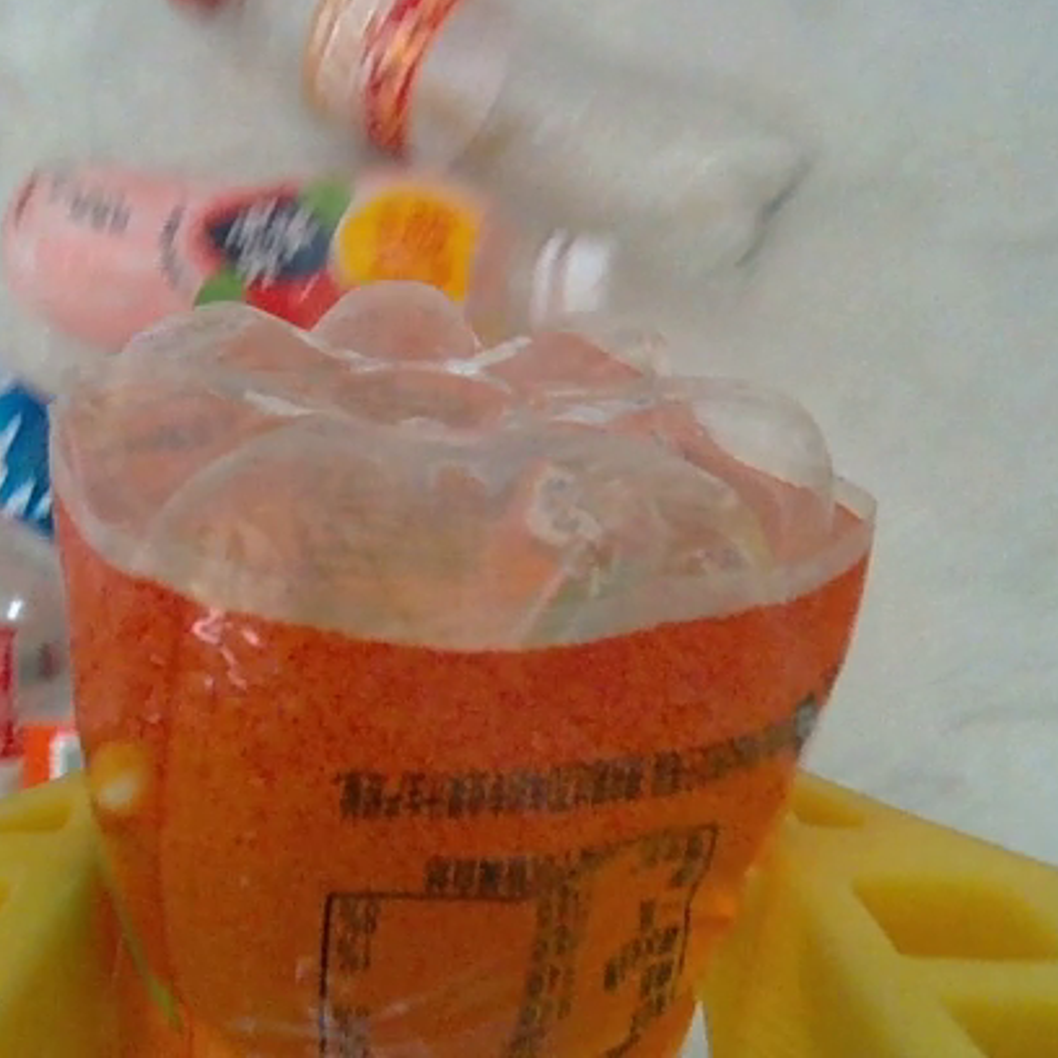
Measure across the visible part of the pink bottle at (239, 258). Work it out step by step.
Physical span ≈ 20.2 cm
Endpoints: (3, 258), (610, 258)
Span in pixels = 610 - 3 = 607 px
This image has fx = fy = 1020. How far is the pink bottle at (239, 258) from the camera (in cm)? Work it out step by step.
Distance from the camera = focal length × physical span / span in pixels = 1020 × 20.2 / 607 = 33.9 cm
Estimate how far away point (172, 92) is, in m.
0.41
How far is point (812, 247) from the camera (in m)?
0.34
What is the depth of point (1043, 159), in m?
0.32
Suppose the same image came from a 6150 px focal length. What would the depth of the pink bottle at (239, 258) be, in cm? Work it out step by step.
Distance from the camera = focal length × physical span / span in pixels = 6150 × 20.2 / 607 = 204.7 cm
